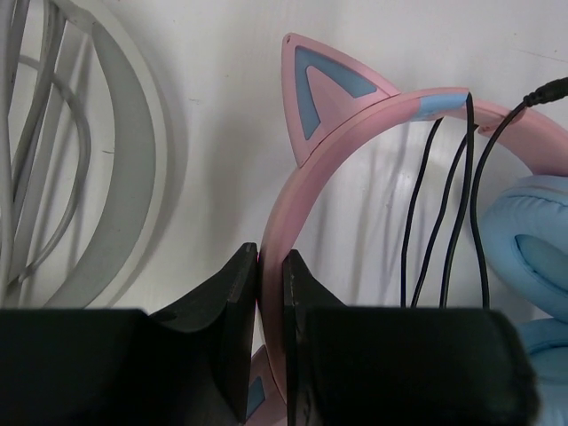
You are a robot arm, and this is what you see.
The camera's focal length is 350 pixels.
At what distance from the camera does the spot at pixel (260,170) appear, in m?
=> 0.207
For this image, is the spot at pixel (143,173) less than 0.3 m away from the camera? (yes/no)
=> yes
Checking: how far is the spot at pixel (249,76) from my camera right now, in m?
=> 0.208
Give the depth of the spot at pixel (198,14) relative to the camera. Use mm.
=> 206
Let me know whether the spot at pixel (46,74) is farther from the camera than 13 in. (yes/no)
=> no
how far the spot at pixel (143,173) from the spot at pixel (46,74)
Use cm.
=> 8.4
